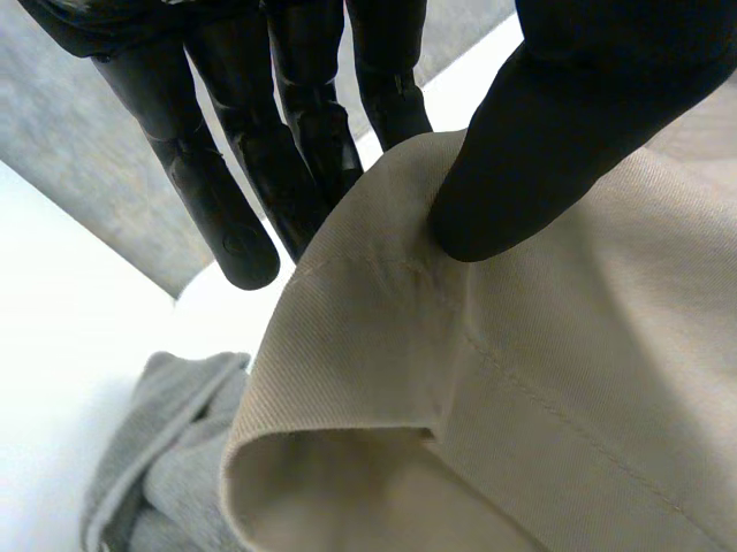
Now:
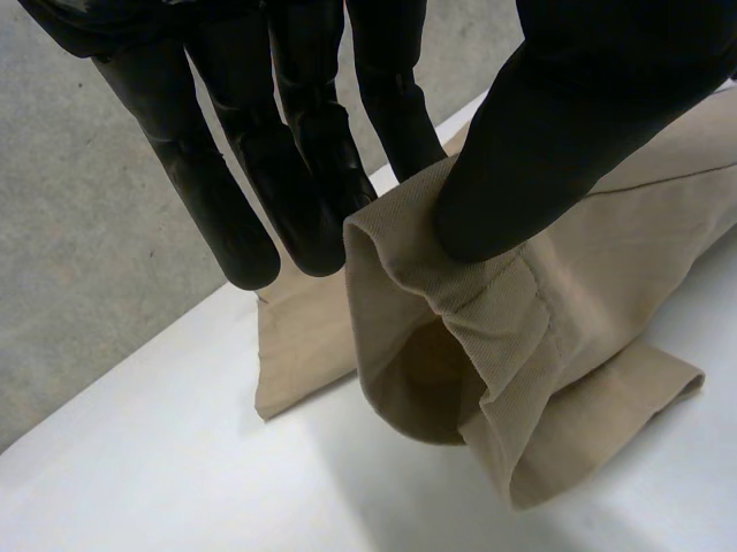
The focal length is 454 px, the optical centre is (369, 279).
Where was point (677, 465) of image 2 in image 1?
out of view
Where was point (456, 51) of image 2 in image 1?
out of view
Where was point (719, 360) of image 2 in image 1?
out of view
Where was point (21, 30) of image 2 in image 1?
out of view
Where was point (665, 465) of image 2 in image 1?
out of view
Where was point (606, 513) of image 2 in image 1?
out of view
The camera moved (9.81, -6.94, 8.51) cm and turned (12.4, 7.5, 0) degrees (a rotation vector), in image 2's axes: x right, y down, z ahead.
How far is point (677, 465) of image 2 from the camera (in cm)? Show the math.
In image 1: out of view, so can't triangulate
Depth ≈ 18.3 cm
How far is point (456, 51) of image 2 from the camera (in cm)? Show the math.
In image 1: out of view, so can't triangulate
Depth ≈ 76.7 cm
